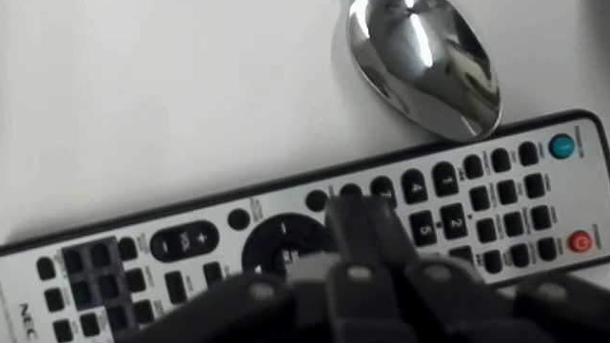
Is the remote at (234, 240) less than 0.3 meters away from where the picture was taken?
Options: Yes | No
Yes

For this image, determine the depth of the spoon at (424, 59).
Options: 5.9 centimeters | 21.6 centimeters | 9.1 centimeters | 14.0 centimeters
21.6 centimeters

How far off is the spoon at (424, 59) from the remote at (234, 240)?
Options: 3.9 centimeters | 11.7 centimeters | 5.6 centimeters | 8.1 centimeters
8.1 centimeters

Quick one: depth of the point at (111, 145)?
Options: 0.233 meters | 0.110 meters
0.233 meters

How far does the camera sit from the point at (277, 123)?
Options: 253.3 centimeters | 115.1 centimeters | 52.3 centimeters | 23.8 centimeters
23.8 centimeters

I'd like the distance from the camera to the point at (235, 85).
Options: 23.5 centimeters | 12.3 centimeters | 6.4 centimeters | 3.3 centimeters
23.5 centimeters

